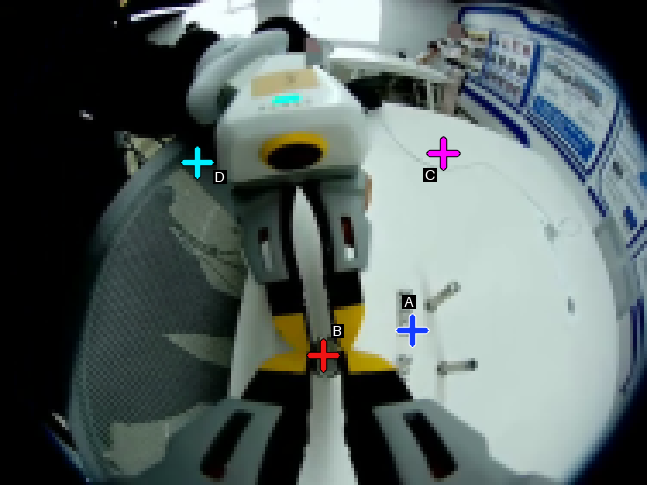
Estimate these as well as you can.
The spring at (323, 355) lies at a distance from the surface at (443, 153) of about 488 millimetres.
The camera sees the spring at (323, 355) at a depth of 112 millimetres.
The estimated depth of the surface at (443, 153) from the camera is 402 millimetres.
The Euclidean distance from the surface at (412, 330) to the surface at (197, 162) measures 315 millimetres.
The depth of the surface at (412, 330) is 210 millimetres.
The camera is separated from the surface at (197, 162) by 206 millimetres.
